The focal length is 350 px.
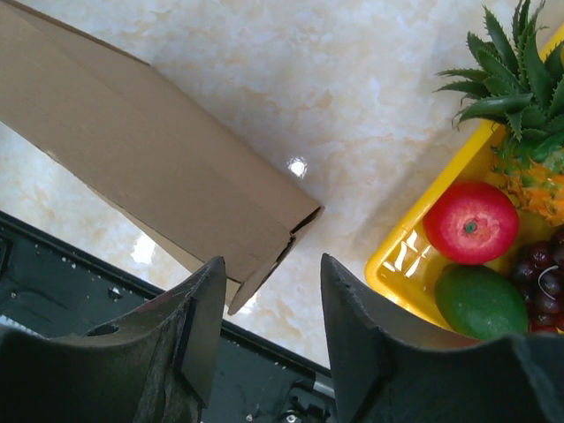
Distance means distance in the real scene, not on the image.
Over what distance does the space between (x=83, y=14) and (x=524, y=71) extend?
0.466 meters

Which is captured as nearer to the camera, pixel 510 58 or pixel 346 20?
pixel 510 58

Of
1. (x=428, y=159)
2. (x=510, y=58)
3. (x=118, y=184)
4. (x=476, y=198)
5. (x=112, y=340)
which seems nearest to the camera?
(x=112, y=340)

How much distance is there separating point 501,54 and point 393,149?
0.129 metres

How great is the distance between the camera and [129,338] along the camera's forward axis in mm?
64

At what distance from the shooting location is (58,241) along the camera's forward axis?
1.479 feet

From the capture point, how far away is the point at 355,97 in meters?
0.366

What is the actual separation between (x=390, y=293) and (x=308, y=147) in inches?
6.83

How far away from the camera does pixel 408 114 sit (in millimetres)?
358

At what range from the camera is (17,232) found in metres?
0.458

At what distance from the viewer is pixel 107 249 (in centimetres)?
43.7

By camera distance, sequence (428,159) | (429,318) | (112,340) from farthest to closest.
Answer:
(428,159), (429,318), (112,340)

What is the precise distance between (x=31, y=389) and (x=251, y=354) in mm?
402

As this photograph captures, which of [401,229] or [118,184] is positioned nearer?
[118,184]

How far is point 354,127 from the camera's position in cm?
36.9

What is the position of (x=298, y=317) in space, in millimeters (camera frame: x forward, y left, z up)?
(398, -19, -122)

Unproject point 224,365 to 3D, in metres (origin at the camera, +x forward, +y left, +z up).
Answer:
(0.415, 0.069, -0.186)

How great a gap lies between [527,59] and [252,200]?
8.17 inches

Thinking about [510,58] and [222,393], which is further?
[222,393]

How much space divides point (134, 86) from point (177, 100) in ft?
0.249

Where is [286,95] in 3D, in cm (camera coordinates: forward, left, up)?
(37.9, -0.5, 12.6)

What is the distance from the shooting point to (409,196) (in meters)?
0.364

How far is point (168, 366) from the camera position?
71 mm
